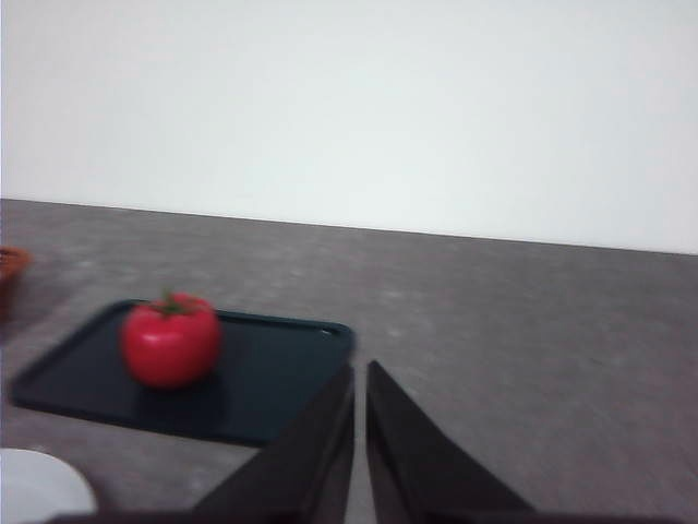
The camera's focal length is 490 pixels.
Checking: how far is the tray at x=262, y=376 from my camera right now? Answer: Approx. 43.0 cm.
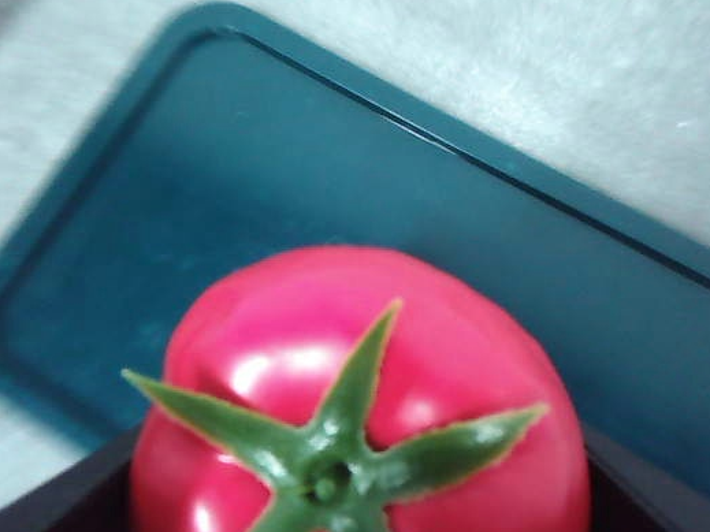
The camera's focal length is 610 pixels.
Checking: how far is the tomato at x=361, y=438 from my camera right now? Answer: Approx. 8.9 cm.
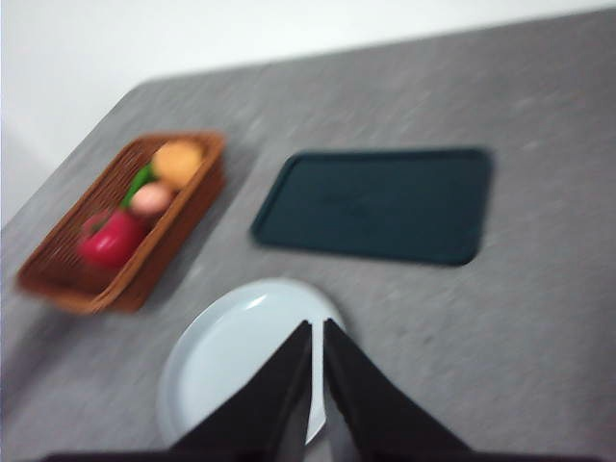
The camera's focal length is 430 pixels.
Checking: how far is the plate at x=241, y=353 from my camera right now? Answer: Approx. 43.1 cm.
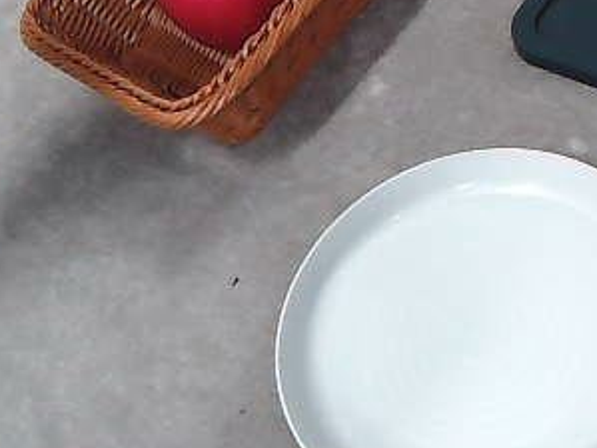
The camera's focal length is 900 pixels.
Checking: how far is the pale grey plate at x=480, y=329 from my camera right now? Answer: Approx. 40.8 cm.
